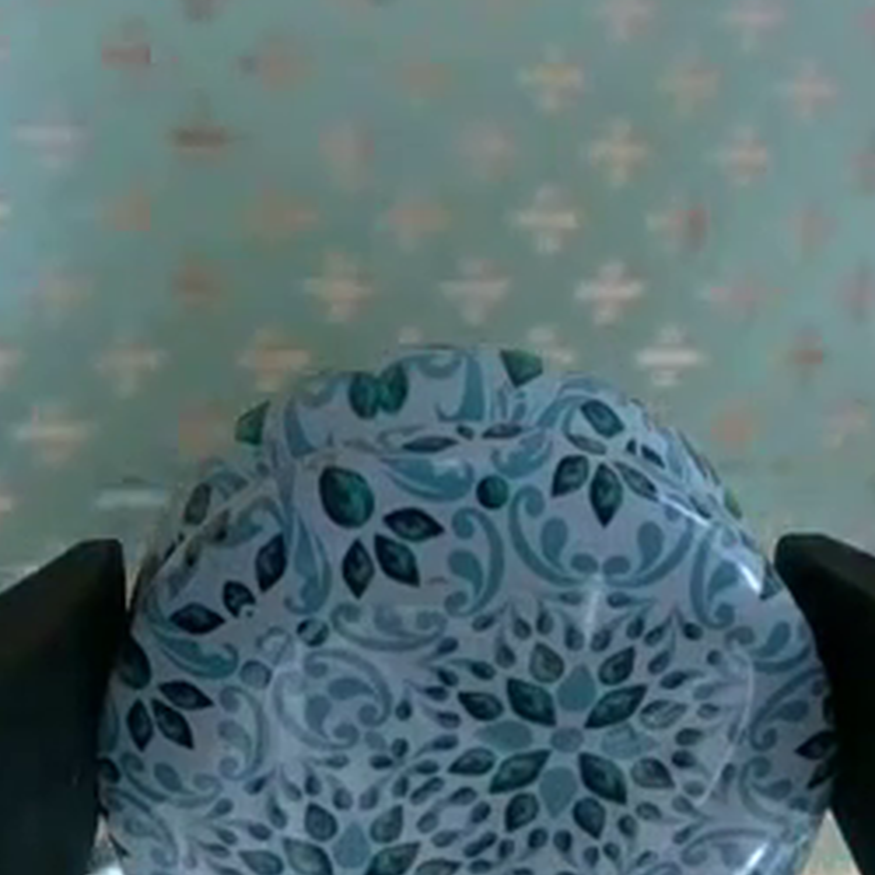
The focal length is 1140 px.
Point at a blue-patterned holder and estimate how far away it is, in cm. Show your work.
Location: (460, 698)
Edges: (106, 694), (824, 694)
Size in the image = 824 - 106 = 718 px
Physical size ≈ 5.8 cm
Depth = focal length · physical size / size in the image = 1140 · 5.8 / 718 = 9.2 cm
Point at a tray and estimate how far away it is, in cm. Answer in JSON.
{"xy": [302, 99], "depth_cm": 12.3}
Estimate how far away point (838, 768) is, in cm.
9.5
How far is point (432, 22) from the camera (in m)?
0.12
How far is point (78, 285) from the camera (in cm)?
12.2
